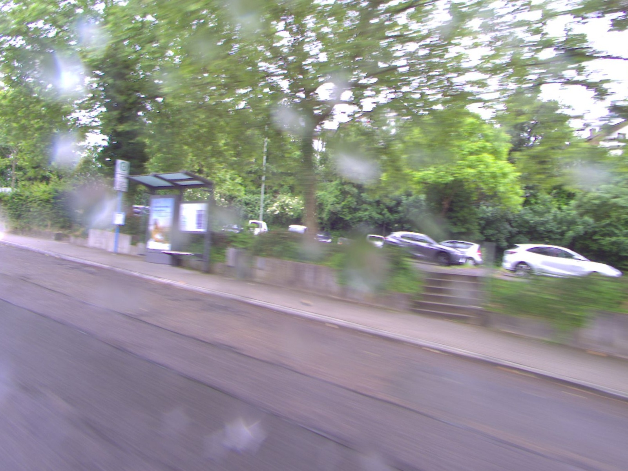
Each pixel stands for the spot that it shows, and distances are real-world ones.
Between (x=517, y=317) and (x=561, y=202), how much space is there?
133 ft

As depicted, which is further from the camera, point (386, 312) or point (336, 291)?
point (336, 291)

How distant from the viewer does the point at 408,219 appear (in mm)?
38034

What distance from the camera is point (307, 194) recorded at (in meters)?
11.2

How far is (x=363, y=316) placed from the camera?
817 cm

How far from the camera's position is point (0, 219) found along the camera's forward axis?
22.9m

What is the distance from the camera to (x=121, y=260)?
13.8m

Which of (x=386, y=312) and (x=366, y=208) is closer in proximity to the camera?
(x=386, y=312)

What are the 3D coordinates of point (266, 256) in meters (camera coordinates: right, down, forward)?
(-1.42, 0.60, 11.65)

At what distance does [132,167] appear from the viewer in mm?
16776

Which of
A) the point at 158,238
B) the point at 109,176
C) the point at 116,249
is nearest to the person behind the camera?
the point at 158,238

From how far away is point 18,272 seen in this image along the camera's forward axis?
9.75 metres

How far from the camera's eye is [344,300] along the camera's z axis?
388 inches

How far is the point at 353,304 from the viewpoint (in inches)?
370

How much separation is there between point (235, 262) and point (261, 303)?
3157mm

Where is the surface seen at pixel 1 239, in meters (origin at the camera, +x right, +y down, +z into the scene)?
(-13.47, 0.18, 17.25)

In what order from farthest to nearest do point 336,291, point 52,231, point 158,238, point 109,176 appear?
point 52,231 > point 109,176 > point 158,238 > point 336,291

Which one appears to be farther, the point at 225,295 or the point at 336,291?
the point at 336,291

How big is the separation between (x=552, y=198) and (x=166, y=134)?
115ft

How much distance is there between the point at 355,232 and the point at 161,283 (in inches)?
1275

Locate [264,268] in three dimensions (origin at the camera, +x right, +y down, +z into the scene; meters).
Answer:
(-1.44, 0.94, 11.48)

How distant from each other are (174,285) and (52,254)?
6820 millimetres

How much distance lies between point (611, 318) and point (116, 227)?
16886mm
